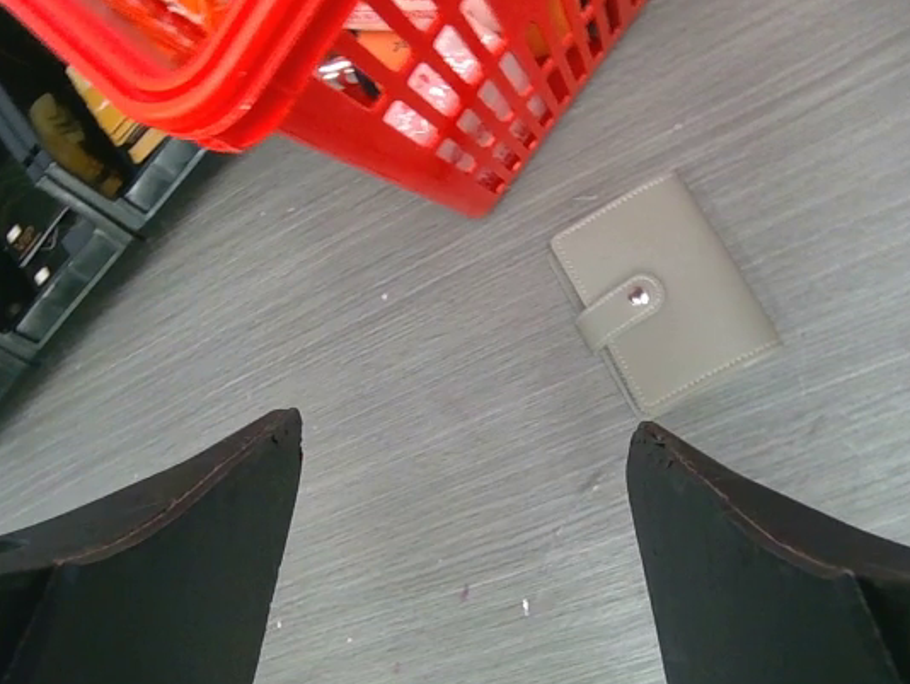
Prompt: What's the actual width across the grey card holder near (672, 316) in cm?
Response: 8.1

